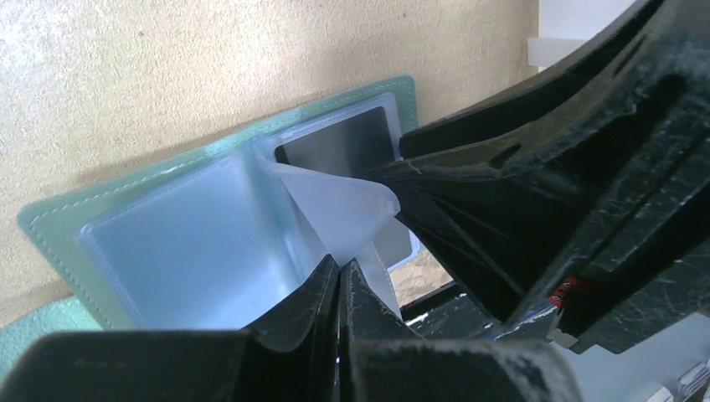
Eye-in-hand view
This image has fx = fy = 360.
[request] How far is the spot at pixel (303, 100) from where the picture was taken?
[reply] ~15.6 cm
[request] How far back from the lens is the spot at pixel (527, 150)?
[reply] ~8.4 cm
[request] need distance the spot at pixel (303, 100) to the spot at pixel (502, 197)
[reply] ~9.4 cm
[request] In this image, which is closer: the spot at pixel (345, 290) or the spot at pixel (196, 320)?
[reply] the spot at pixel (345, 290)
